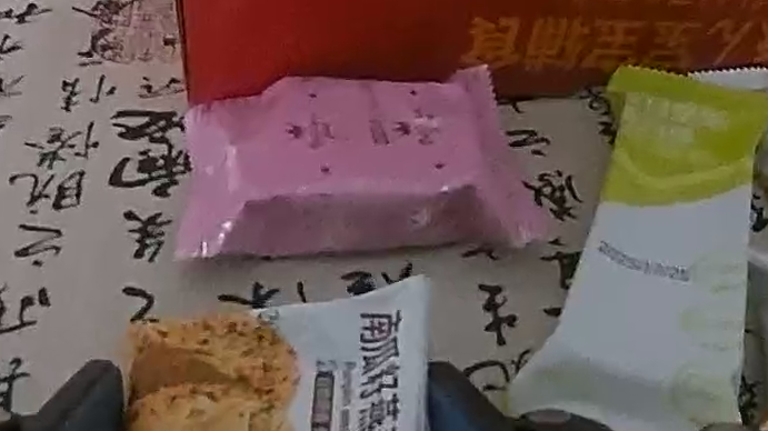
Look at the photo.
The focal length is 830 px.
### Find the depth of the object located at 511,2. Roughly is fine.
24 centimeters.

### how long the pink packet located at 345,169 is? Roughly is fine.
9 centimeters.

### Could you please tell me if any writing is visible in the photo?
Yes, there is.

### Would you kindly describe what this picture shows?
Several wrapped snack packets and a red box with gold lettering sit on a light surface decorated with calligraphy, with dark gripper fingers at the bottom edge.

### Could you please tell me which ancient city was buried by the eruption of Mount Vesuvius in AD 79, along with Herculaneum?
Pompeii

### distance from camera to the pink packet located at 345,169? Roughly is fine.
21 centimeters.

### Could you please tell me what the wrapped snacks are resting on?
The wrapped snacks are resting on a pale surface covered with dark, handwritten-style characters.

